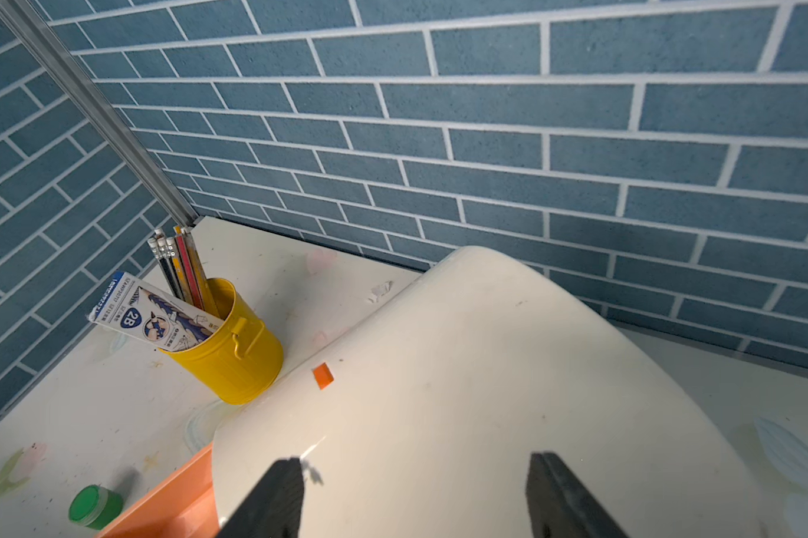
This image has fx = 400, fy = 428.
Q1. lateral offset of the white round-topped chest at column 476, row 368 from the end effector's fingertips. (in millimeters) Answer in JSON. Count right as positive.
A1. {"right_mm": 29}

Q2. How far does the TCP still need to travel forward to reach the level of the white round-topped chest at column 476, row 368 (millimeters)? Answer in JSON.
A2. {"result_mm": 65}

